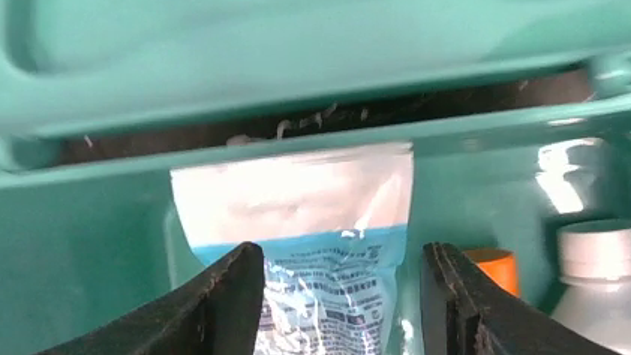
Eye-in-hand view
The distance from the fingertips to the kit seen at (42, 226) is 4 in.
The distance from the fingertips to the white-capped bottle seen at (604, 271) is 4 in.
